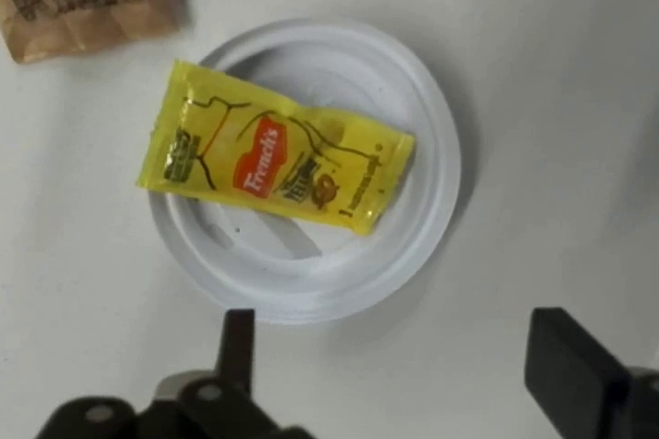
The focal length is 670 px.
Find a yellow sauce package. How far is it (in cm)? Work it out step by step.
Position in the image: (263, 154)
Edge pixels: (261, 209), (294, 103)
Size in the image = √((294 - 261)² + (209 - 103)²) = 111 px
Actual size ≈ 3.3 cm
Distance from the camera = focal length · actual size / size in the image = 670 · 3.3 / 111 = 19.9 cm
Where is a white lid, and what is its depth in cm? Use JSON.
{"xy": [307, 273], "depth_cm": 22.2}
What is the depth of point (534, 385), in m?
0.163
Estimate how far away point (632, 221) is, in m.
0.236
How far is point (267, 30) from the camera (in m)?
0.190
